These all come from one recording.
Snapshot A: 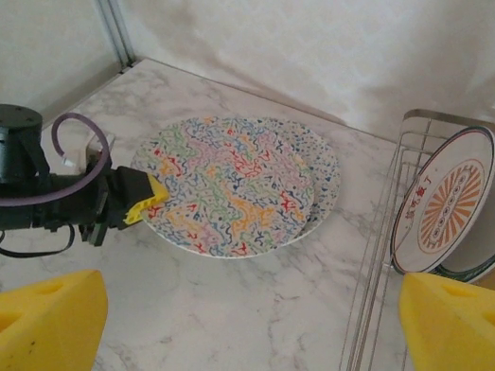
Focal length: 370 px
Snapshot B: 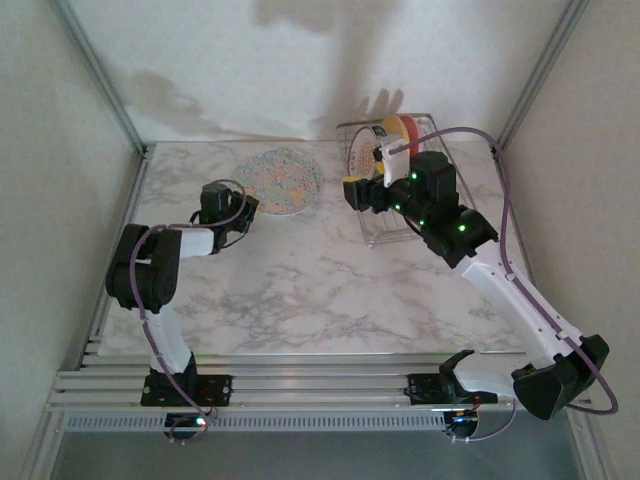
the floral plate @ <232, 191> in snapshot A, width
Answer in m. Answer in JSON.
{"result_m": 0.200}
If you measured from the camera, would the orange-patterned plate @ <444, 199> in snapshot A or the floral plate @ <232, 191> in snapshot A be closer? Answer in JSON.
{"result": "orange-patterned plate"}
